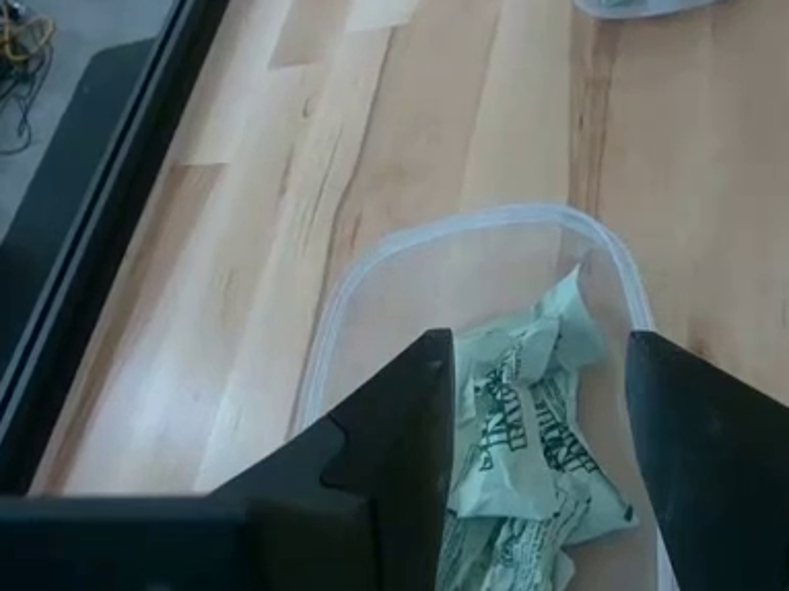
L/R of the wider bin at [359, 289] w.r.t. gripper:
left
tool tip to the wider bin at [359, 289] along axis:
13.7 cm
